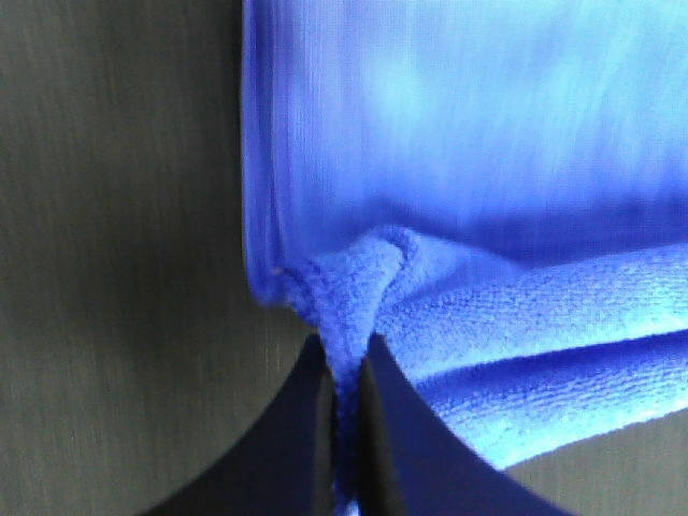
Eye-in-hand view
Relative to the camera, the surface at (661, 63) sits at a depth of 16.9 centimeters.
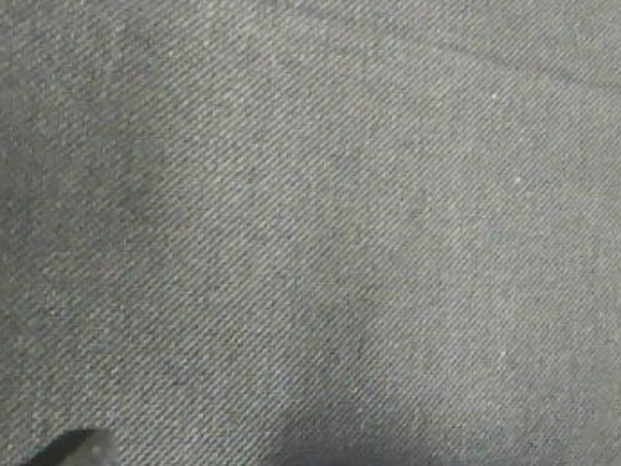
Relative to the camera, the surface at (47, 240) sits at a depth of 23.8 centimeters.
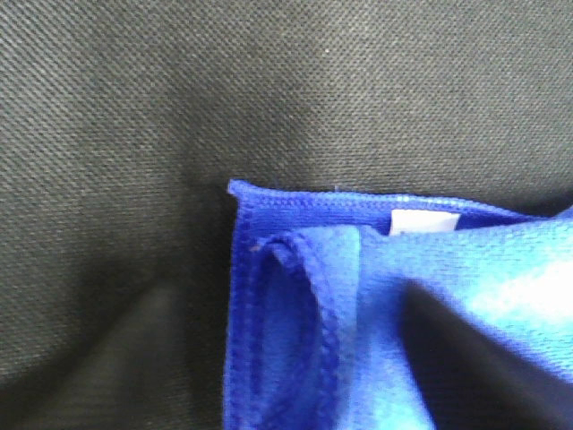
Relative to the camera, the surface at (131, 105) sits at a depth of 13.9 centimeters.
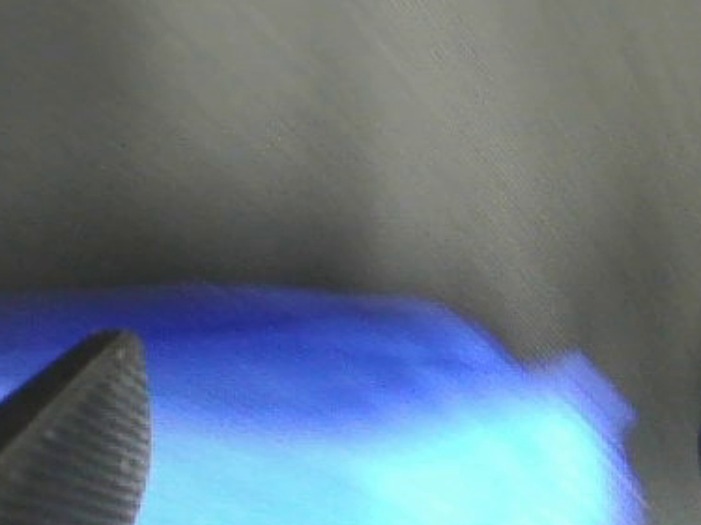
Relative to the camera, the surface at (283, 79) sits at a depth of 26.7 centimeters.
